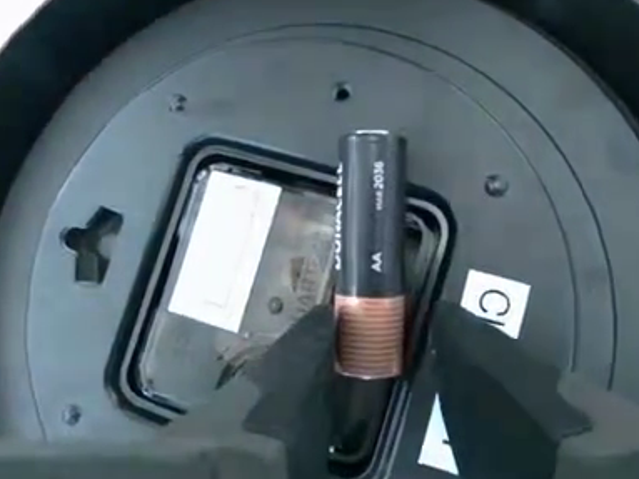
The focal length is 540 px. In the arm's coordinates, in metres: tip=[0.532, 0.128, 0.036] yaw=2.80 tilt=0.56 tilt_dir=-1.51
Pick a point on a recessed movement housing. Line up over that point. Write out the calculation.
Recessed movement housing: at (246, 297)
Where the gripper would land: (395, 332)
Offset right in the picture: about -0.034 m
Offset up in the picture: about 0.007 m
Picture right, in the arm's axes = (cos(yaw), sin(yaw)) = (cos(2.80), sin(2.80)) = (-0.942, 0.335)
Picture up, in the arm's axes = (-sin(yaw), cos(yaw)) = (-0.335, -0.942)
Move = offset right * picture right + offset up * picture up = -0.034 * (-0.942, 0.335) + 0.007 * (-0.335, -0.942) = (0.030, -0.018) m
Target = tip + move = (0.532, 0.128) + (0.030, -0.018) = (0.562, 0.110) m
Length of the move = sqrt(0.030^2 + (-0.018)^2) = 0.035 m
Already lined up (within 0.02 m)? 0.035 >= 0.02, so no
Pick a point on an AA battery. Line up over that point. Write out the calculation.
AA battery: at (366, 272)
Where the gripper would land: (395, 332)
Offset right in the picture: about -0.004 m
Offset up in the picture: about 0.010 m
Picture right, in the arm's axes = (cos(yaw), sin(yaw)) = (cos(2.80), sin(2.80)) = (-0.942, 0.335)
Picture up, in the arm's axes = (-sin(yaw), cos(yaw)) = (-0.335, -0.942)
Move = offset right * picture right + offset up * picture up = -0.004 * (-0.942, 0.335) + 0.010 * (-0.335, -0.942) = (0.000, -0.011) m
Target = tip + move = (0.532, 0.128) + (0.000, -0.011) = (0.532, 0.117) m
Length of the move = sqrt(0.000^2 + (-0.011)^2) = 0.011 m
Already lined up (within 0.02 m)? 0.011 < 0.02, so yes
